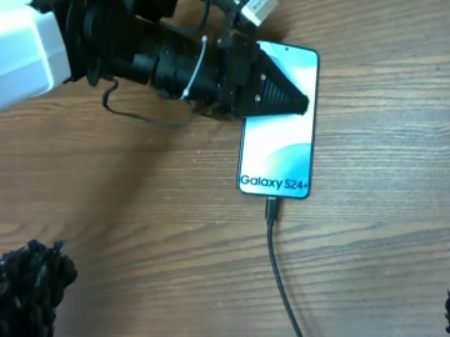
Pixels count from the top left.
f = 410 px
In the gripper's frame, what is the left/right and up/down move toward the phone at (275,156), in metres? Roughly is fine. right by 0.01 metres / down by 0.14 metres
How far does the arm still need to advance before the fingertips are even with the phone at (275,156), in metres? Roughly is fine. 0.29 metres
